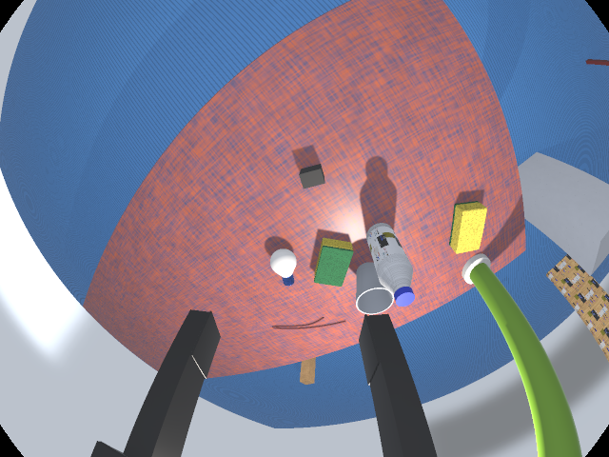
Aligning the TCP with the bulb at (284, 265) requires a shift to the left.
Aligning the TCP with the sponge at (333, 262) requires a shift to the right.
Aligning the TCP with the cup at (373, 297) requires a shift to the right.
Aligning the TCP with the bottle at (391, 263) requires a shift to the right.
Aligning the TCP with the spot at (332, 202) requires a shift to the right.
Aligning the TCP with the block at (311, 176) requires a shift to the right.
